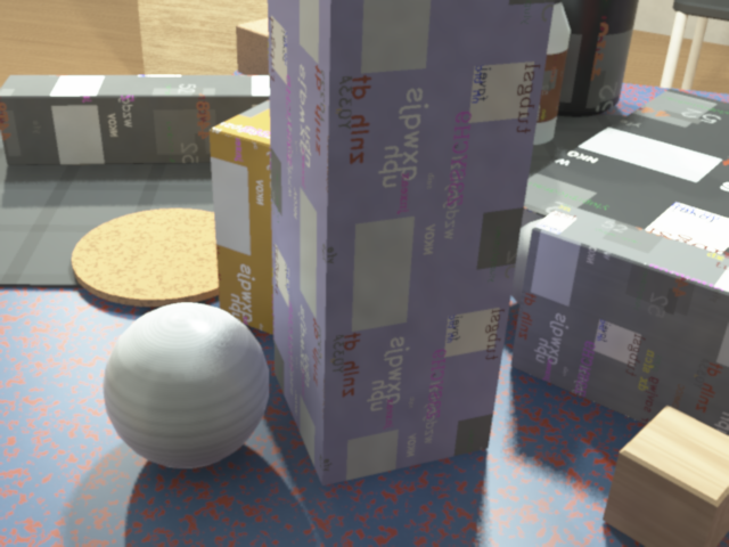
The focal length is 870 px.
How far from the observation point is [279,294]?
326 millimetres

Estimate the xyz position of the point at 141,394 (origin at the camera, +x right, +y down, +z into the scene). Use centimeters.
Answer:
(-7.1, 3.9, 27.8)

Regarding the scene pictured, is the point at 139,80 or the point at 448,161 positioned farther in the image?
the point at 139,80

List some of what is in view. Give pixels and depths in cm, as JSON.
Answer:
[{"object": "ball", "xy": [186, 385], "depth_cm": 27.7}, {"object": "coaster", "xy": [150, 258], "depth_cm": 42.0}, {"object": "box", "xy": [120, 116], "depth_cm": 50.4}]

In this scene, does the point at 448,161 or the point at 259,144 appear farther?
the point at 259,144

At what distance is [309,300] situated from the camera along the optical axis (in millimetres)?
283

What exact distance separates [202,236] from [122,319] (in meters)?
0.071

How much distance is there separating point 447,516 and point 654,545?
67mm

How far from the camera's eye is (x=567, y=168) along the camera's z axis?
50.3 centimetres

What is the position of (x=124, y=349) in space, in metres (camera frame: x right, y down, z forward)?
(-0.079, 0.025, 0.286)

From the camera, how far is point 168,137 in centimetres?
51.4

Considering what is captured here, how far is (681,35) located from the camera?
2128 millimetres

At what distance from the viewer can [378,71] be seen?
23.1 centimetres

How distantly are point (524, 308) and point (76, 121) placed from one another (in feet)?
0.965

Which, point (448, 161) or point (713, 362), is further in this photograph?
point (713, 362)

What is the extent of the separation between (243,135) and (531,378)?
0.153m

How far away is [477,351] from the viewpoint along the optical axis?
0.296m

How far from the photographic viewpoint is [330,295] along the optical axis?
0.263 metres
